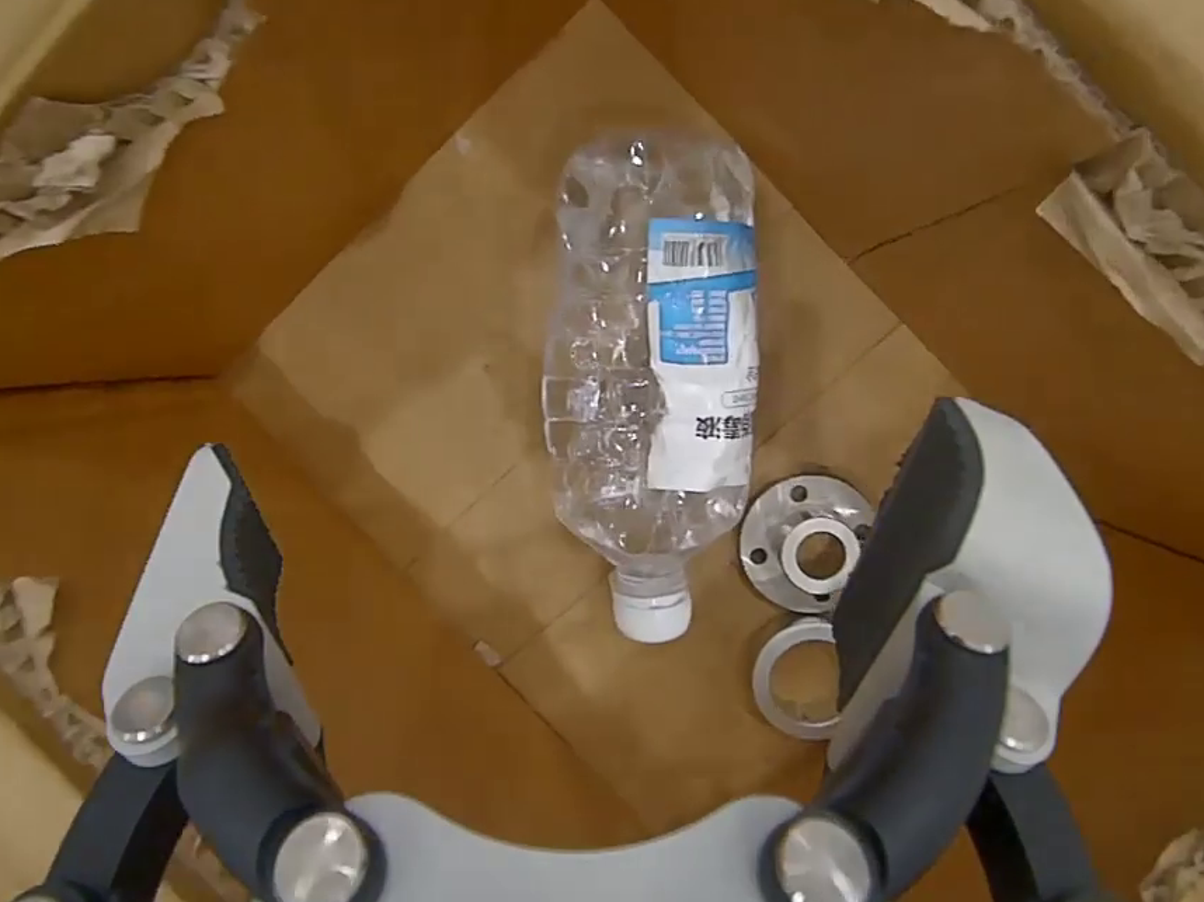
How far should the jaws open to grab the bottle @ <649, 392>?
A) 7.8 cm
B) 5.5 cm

A)

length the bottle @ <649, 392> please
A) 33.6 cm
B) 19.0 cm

B)

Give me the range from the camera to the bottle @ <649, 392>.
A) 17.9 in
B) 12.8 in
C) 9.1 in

C)

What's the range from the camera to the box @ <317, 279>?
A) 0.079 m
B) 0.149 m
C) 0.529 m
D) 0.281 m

D)

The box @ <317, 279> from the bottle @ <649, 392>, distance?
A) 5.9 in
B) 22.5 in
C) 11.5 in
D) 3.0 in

A)

